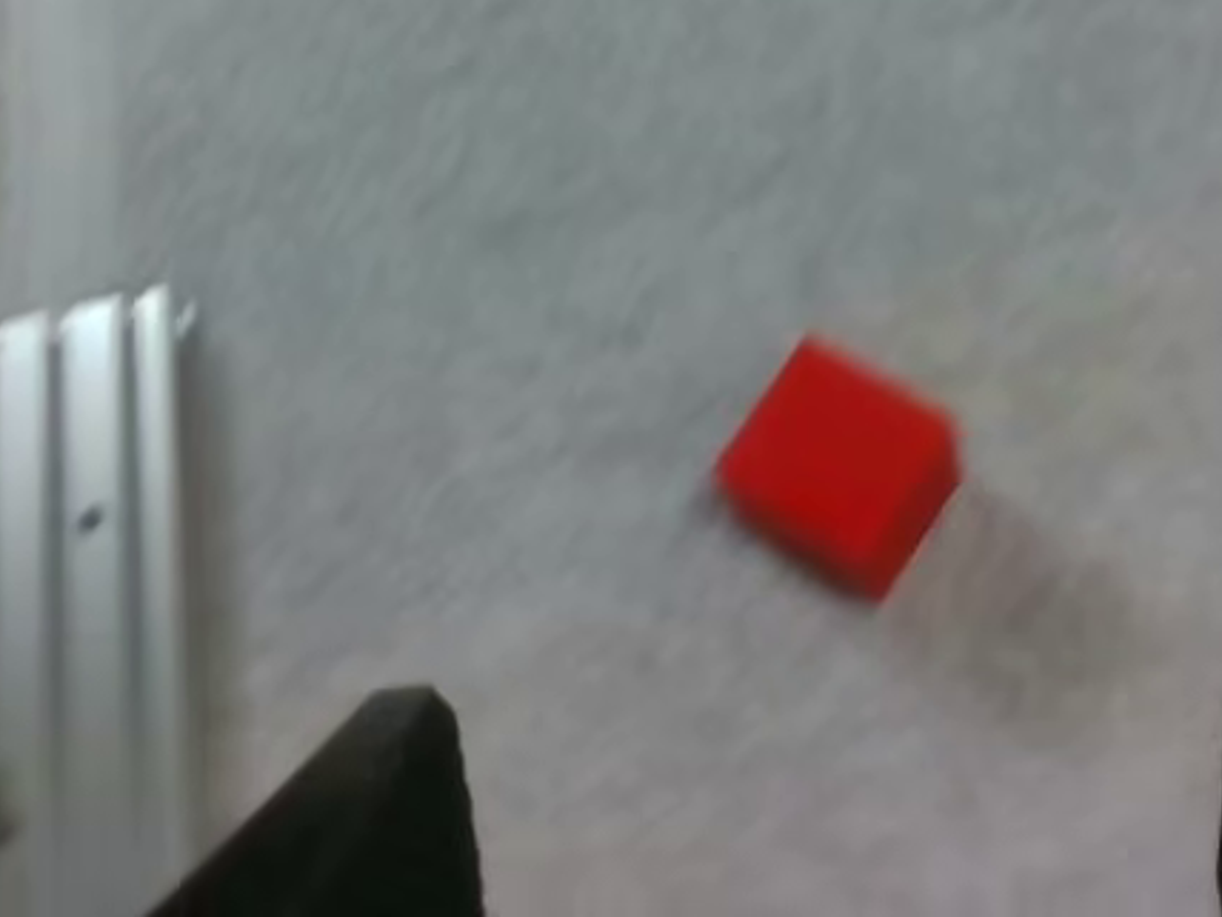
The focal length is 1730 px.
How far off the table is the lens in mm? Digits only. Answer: 392
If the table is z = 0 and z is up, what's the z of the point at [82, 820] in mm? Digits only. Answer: 17
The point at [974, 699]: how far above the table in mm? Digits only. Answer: 0
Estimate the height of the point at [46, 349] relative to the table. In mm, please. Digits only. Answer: 18
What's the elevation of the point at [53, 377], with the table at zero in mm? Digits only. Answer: 17
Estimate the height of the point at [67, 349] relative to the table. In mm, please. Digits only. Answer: 17
